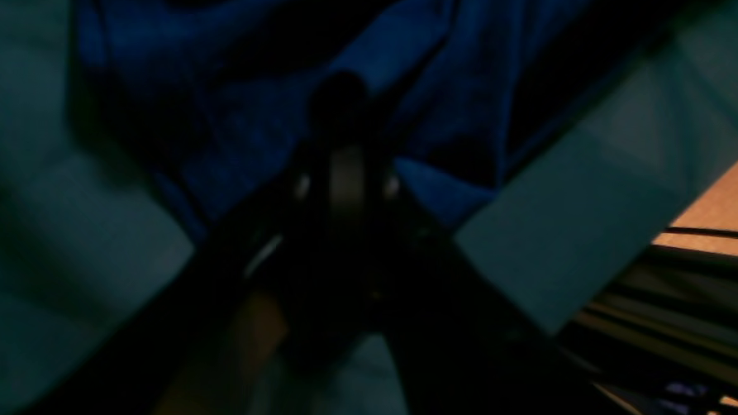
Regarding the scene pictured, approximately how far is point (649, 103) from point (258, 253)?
0.611ft

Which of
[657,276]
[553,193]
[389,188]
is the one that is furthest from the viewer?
[657,276]

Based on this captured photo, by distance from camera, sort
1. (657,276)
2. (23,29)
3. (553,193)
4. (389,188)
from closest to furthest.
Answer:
(389,188)
(23,29)
(553,193)
(657,276)

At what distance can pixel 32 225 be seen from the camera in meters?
0.141

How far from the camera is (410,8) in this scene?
0.161 metres

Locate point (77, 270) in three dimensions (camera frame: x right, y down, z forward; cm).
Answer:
(-9.9, 2.1, 14.5)

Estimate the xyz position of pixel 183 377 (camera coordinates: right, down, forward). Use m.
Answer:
(-0.025, 0.023, 0.059)

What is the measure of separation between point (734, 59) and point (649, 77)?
0.045m

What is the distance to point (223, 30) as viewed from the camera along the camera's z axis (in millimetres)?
144

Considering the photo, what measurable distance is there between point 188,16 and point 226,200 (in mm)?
63

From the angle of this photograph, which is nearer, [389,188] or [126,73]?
[389,188]

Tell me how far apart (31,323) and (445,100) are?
0.161 metres

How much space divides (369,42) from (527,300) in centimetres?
11.8

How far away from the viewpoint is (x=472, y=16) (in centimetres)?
16.2

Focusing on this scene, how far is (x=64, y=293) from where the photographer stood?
0.475 feet

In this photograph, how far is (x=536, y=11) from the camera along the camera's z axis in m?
0.171

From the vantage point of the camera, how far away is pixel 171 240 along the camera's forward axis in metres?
0.152

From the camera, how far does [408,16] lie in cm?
15.9

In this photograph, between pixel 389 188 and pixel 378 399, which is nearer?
pixel 389 188

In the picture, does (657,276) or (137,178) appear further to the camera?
(657,276)

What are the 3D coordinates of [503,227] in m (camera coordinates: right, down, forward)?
(0.053, 0.008, 0.183)

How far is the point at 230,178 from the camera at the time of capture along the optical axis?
6.04 inches
